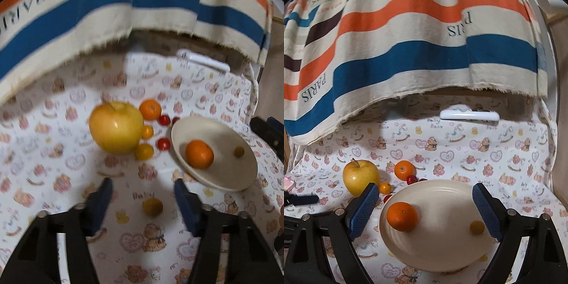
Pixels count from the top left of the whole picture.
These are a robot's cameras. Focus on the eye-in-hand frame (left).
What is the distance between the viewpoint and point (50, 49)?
0.13 m

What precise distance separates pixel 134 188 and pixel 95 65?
231 millimetres

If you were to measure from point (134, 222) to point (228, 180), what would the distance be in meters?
0.17

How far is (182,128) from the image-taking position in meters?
0.27

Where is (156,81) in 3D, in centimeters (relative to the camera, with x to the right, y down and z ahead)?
(3.2, -13.6, 27.8)

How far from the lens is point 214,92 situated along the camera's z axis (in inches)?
13.26

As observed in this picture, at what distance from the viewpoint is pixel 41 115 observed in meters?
0.24

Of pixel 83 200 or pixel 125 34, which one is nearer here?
pixel 125 34

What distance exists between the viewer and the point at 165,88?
0.30 metres

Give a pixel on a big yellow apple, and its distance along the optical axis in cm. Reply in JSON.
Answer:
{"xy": [116, 126], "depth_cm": 18.1}

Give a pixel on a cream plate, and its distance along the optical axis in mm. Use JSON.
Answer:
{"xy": [227, 131], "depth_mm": 276}

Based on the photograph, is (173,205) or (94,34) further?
(173,205)

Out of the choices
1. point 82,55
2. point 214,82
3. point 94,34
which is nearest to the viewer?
point 94,34

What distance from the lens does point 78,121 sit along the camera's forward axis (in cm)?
27.2

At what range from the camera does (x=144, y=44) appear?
0.24m

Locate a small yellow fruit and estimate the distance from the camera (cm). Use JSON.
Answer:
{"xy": [239, 151], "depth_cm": 23.0}

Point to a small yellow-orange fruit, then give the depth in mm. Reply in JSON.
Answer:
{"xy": [152, 207], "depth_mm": 144}

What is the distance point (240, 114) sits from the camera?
1.339ft

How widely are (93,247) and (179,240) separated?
0.333 ft

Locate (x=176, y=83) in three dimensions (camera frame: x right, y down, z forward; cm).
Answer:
(8.2, -14.0, 29.3)

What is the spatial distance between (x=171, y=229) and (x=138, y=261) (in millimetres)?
57
